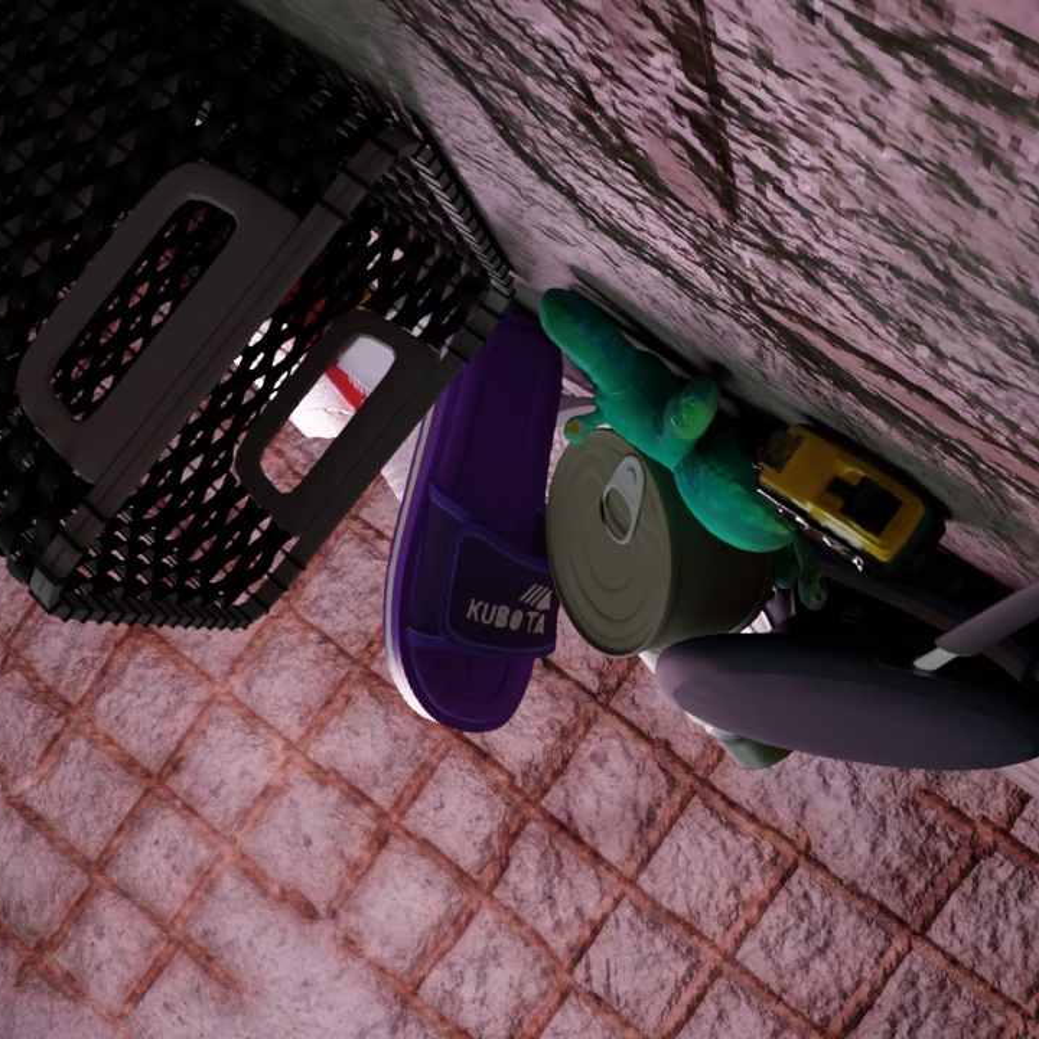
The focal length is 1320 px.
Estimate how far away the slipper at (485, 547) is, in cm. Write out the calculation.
Opposite edges: (501, 320), (495, 729)
Actual span across the line of sight ~ 25.3 cm
Span in the image = sqrt((501 - 495)**2 + (729 - 320)**2) = 409 px
Distance = focal length * actual span / span in the image = 1320 * 25.3 / 409 = 81.7 cm
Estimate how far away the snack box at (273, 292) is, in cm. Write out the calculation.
Opposite edges: (382, 150), (157, 434)
Actual span across the line of sight ~ 24.8 cm
Span in the image = sqrt((382 - 157)**2 + (434 - 150)**2) = 362 px
Distance = focal length * actual span / span in the image = 1320 * 24.8 / 362 = 90.4 cm
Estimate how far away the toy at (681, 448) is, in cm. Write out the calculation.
Opposite edges: (548, 289), (820, 607)
Actual span across the line of sight ~ 20.3 cm
Span in the image = sqrt((820 - 548)**2 + (607 - 289)**2) = 418 px
Distance = focal length * actual span / span in the image = 1320 * 20.3 / 418 = 64.1 cm
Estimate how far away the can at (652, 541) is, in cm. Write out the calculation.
Opposite edges: (555, 467), (752, 621)
Actual span across the line of sight ~ 14.1 cm
Span in the image = sqrt((752 - 555)**2 + (621 - 467)**2) = 250 px
Distance = focal length * actual span / span in the image = 1320 * 14.1 / 250 = 74.4 cm
